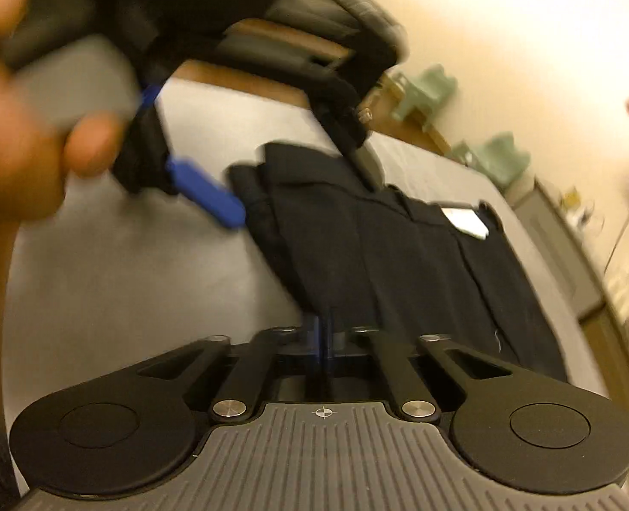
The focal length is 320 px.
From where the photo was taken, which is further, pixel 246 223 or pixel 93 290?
pixel 246 223

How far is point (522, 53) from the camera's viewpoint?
59.91 inches

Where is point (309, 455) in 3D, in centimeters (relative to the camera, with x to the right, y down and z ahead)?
(-0.1, 3.6, 5.0)

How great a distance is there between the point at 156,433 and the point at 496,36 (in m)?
2.688

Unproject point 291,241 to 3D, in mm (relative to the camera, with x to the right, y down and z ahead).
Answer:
(-20, -12, 270)

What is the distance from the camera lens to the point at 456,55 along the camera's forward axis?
1.986 metres

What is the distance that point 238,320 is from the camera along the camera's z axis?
21.4 centimetres

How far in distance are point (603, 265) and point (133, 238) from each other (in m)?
1.986

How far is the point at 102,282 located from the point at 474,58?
262.4 centimetres

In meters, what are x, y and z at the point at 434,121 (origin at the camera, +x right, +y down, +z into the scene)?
(0.942, -1.055, 2.233)

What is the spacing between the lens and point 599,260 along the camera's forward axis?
1238 mm

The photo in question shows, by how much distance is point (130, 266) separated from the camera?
0.648 ft

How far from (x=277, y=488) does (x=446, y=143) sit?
2.497m

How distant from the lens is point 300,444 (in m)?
0.052

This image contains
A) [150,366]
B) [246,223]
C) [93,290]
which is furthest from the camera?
[246,223]

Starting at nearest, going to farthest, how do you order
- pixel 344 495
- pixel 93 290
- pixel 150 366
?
pixel 344 495, pixel 150 366, pixel 93 290

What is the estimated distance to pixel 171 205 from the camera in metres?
0.245

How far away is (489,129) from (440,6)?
4.445 ft

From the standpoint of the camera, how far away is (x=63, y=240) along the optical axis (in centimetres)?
17.8

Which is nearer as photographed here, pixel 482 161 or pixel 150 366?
pixel 150 366

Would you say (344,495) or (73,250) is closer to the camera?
(344,495)

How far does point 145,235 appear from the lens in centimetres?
21.7

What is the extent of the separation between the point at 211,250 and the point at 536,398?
0.228 metres
